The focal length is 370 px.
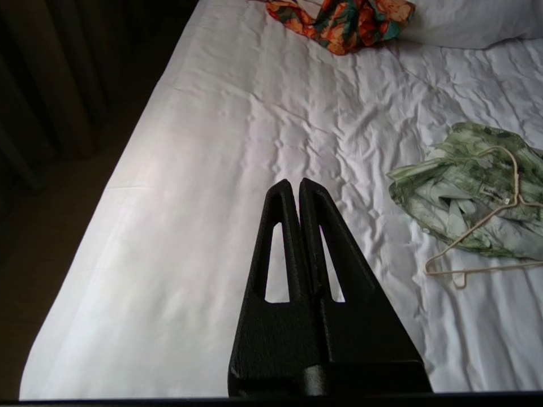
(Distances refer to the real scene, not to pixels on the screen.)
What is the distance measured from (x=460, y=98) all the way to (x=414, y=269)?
526mm

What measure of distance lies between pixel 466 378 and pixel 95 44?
1539 mm

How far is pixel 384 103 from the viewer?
0.860 m

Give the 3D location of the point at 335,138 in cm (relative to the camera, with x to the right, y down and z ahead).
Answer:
(13.2, -13.7, 77.2)

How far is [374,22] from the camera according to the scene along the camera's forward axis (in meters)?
0.953

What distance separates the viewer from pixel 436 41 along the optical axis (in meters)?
1.021

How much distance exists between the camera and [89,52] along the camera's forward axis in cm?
128.6

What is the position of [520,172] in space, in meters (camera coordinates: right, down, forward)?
(0.455, -0.056, 0.676)

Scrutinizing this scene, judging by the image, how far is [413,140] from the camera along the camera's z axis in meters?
0.788

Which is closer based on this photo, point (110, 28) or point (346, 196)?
point (346, 196)

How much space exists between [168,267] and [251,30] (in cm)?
71.2

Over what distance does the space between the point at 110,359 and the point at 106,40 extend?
136.5 cm

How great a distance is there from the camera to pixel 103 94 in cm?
145.3

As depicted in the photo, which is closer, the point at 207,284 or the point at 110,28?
the point at 207,284

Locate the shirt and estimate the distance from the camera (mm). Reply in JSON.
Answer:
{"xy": [494, 191], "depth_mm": 649}

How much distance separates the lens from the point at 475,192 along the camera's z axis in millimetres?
644

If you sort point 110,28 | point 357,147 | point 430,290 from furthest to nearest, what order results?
point 110,28
point 357,147
point 430,290

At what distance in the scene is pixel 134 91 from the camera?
162.9 centimetres
